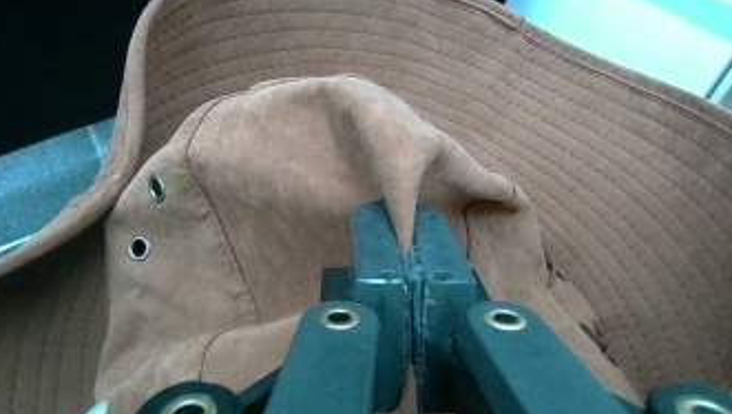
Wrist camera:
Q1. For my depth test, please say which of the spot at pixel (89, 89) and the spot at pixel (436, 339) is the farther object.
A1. The spot at pixel (89, 89).

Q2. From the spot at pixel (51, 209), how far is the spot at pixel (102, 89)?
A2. 1.2 feet.

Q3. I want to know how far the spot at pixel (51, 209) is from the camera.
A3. 4.3 feet.

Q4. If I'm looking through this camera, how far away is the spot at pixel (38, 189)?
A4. 4.5 feet.

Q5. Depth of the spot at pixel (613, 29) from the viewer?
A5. 4.5 feet.

